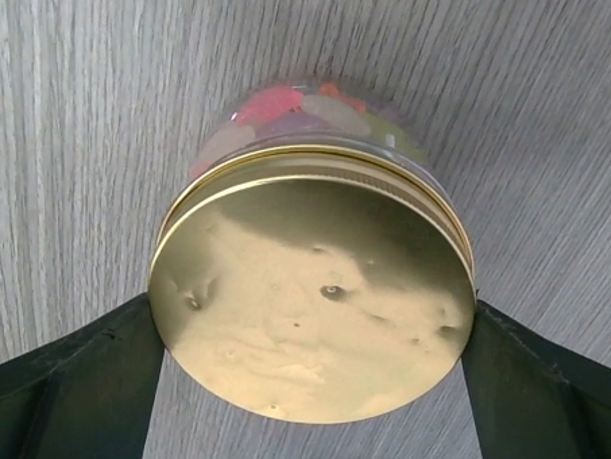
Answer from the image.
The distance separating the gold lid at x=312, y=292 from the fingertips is 2.6 cm.
